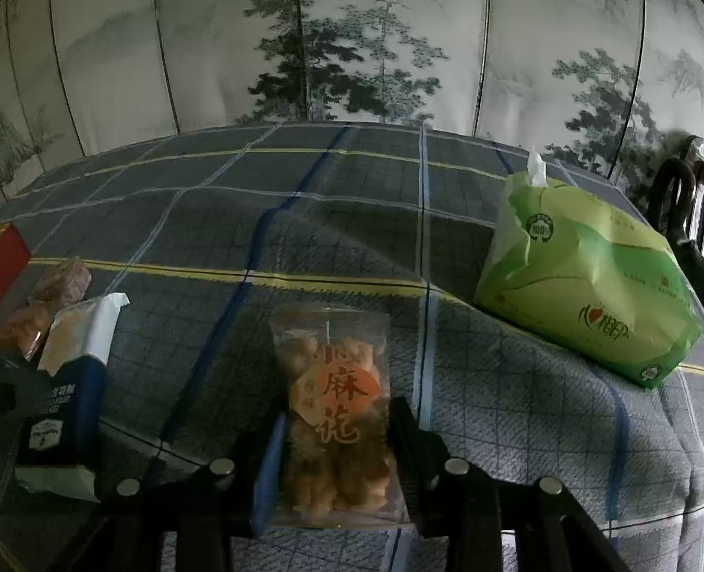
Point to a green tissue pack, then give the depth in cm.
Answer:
(589,284), 12.1 cm

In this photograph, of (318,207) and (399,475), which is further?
(318,207)

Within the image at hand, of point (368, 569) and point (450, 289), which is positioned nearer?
point (368, 569)

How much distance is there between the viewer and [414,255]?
20.1 cm

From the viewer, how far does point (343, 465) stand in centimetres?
9.2

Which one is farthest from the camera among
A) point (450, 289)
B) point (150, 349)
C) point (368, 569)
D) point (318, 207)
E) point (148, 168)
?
point (148, 168)

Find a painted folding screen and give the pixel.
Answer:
(343, 39)

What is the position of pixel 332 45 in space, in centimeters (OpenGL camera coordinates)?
(-4.1, 66.2, -69.2)

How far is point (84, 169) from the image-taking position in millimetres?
428

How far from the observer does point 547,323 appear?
0.139 meters

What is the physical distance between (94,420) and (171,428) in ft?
0.147

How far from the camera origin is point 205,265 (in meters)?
0.193

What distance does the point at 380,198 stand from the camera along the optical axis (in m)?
0.254

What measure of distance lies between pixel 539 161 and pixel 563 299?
75mm

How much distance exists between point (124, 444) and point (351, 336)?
0.387ft

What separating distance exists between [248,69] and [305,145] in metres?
0.678

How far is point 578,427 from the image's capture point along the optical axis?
0.361ft

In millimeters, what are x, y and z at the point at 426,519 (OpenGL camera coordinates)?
(19, -56, -61)

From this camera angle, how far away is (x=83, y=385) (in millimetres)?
111
